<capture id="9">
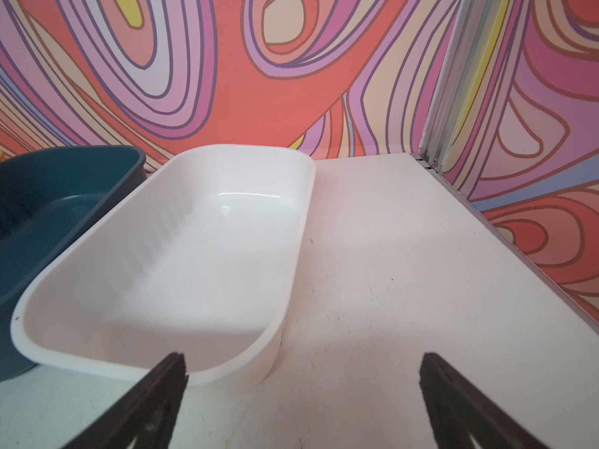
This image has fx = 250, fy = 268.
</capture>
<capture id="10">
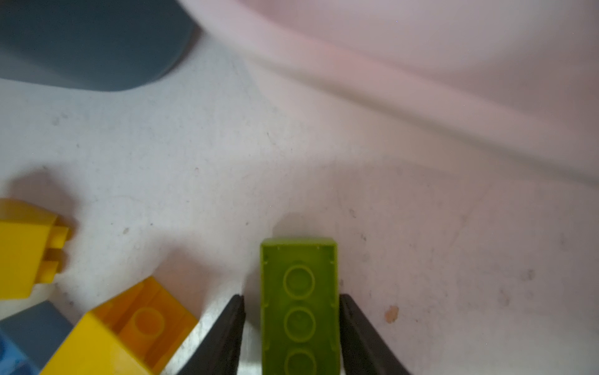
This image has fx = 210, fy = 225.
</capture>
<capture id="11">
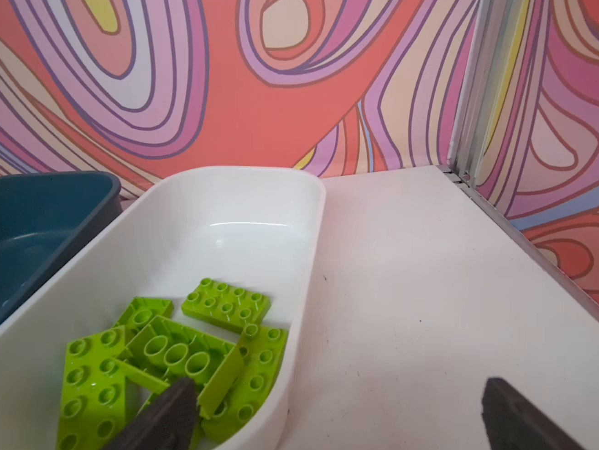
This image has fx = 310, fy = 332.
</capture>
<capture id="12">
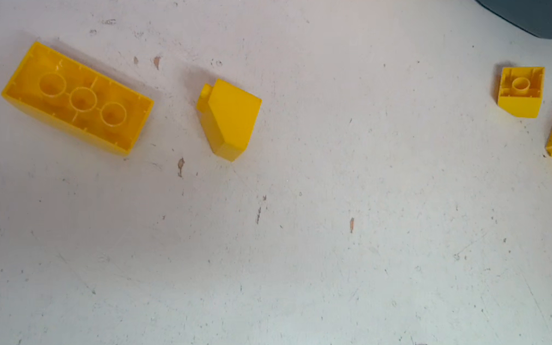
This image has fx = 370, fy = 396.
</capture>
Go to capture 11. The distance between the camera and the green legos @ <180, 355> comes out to 19cm.
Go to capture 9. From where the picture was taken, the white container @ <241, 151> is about 31cm away.
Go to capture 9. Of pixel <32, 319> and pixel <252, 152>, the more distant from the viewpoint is pixel <252, 152>.
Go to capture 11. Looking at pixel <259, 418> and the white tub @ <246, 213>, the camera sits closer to pixel <259, 418>.
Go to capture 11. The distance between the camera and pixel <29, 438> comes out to 17cm.
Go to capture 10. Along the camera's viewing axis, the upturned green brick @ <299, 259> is 9cm out.
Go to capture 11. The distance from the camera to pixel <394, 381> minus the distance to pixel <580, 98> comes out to -7cm.
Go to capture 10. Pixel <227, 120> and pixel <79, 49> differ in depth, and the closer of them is pixel <79, 49>.
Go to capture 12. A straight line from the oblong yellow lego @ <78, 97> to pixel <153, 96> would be 4cm long.
